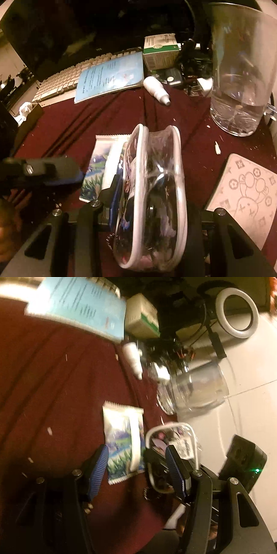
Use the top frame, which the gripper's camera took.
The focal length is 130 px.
the white dropper bottle @ x=157, y=89 behind the patterned coaster @ x=246, y=196 (depth) (cm): 11.8
the packet @ x=100, y=168 or the green-white box @ x=159, y=53 farther away: green-white box
the blue booklet @ x=110, y=77 camera distance (cm): 25.0
depth of pixel x=246, y=117 (cm): 10.6
